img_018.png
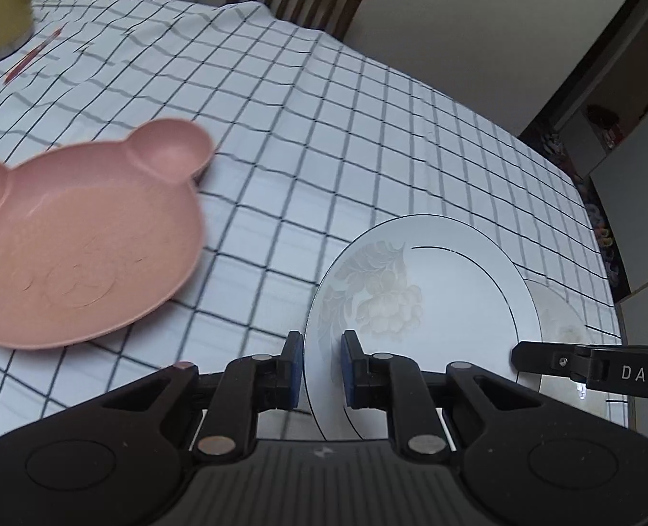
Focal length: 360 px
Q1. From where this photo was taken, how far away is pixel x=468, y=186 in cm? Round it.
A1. 40 cm

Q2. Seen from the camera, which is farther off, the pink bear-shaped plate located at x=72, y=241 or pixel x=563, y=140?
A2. Pixel x=563, y=140

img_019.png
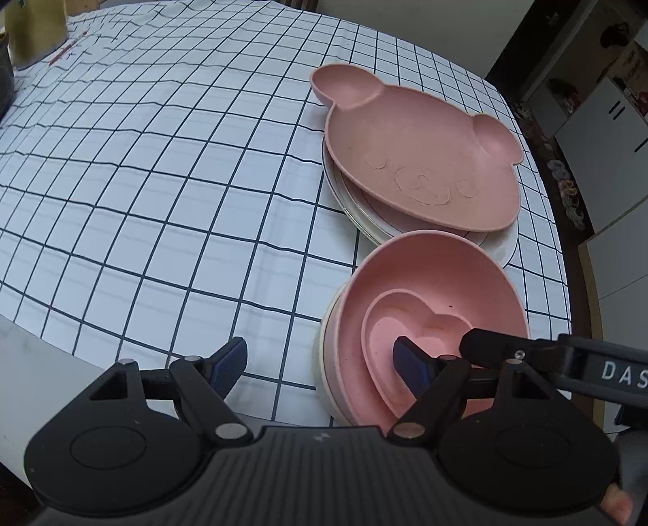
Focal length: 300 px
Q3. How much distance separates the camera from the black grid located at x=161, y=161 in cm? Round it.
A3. 24 cm

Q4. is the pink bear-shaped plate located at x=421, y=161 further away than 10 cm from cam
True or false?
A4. True

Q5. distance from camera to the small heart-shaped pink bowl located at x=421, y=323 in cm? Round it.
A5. 17 cm

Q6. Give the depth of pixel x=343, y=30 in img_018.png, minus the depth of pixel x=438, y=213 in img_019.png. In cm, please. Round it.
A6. 62 cm

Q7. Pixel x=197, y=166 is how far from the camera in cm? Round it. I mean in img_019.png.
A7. 24 cm

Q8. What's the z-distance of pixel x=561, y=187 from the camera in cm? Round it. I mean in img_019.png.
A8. 167 cm

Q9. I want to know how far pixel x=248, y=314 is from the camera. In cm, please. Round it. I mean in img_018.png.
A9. 24 cm

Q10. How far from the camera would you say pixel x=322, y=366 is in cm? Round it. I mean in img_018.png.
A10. 16 cm

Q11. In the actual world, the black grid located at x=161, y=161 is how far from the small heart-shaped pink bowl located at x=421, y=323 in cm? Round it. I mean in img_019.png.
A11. 25 cm

